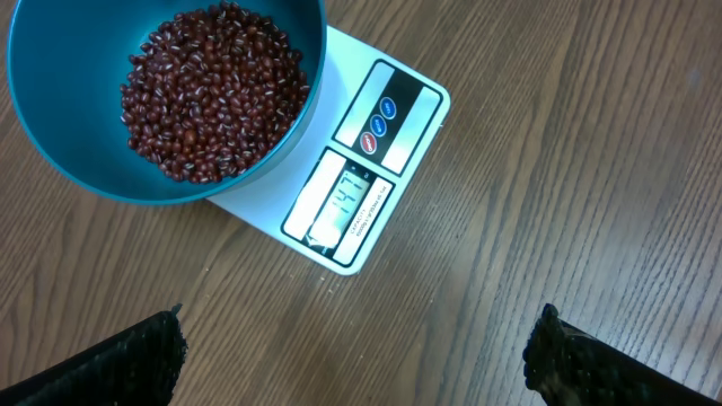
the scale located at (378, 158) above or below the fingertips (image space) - Above
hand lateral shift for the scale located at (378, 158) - Right: 1 cm
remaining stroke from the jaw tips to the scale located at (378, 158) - 17 cm
